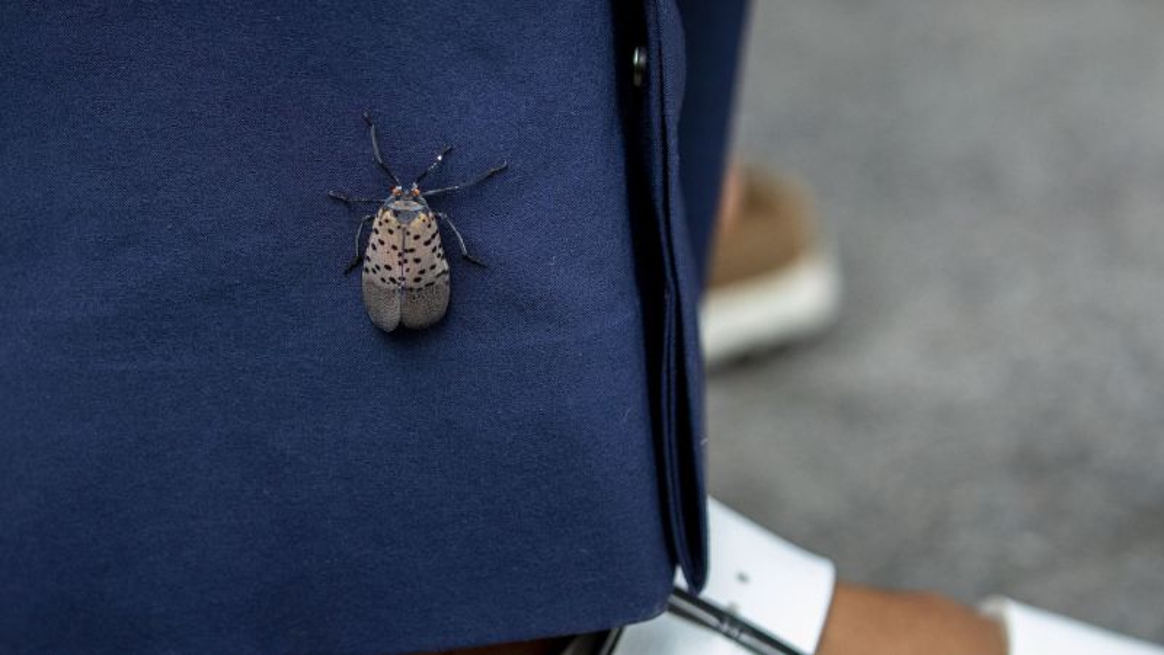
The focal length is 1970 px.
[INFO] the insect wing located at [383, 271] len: 22 millimeters.
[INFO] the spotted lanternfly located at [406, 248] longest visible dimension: 36 millimeters.
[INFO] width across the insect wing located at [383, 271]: 7 millimeters.
